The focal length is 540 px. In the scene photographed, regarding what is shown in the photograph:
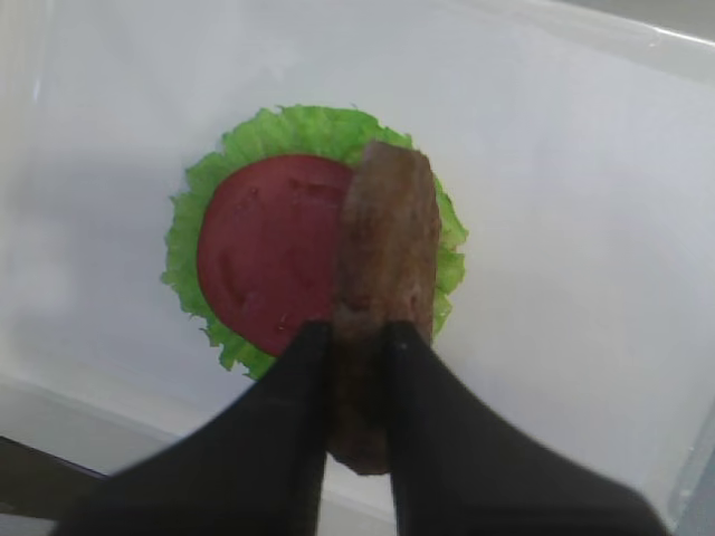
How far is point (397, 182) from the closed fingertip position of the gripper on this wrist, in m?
0.042

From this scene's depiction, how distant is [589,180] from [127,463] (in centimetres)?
25.2

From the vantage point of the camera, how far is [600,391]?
228 mm

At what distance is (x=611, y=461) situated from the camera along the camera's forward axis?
233 millimetres

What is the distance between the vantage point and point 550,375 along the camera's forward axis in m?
0.230

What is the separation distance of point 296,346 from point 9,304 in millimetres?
230

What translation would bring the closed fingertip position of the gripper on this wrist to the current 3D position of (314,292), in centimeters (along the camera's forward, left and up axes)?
(9.6, 1.8, 0.9)

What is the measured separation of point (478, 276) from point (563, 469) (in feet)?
0.548

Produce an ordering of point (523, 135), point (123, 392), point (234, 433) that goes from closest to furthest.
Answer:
point (234, 433), point (523, 135), point (123, 392)

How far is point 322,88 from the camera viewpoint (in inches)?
8.85

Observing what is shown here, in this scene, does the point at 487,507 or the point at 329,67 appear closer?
the point at 487,507

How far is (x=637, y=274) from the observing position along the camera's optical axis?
0.218 metres

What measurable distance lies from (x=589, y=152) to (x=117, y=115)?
19.9 cm

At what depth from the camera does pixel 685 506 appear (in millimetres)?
229

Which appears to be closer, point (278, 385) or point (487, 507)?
point (487, 507)

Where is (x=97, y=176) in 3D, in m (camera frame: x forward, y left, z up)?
(0.249, 0.119, 0.034)

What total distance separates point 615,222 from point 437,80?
90mm

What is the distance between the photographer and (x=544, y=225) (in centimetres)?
22.0

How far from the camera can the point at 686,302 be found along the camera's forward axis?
0.217 meters

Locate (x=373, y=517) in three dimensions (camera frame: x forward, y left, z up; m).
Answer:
(0.254, -0.006, -0.123)

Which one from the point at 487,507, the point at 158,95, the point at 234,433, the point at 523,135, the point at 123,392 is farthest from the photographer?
the point at 123,392

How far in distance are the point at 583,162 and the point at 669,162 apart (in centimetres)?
3.1

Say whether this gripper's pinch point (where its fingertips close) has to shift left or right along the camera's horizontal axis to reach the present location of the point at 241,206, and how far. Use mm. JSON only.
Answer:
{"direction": "left", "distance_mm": 47}

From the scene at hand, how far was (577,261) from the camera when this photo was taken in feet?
0.724

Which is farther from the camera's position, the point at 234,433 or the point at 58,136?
the point at 58,136

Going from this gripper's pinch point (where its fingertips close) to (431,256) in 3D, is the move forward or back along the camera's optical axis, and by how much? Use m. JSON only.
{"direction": "forward", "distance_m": 0.029}

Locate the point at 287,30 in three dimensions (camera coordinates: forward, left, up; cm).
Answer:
(22.3, 3.0, 9.0)
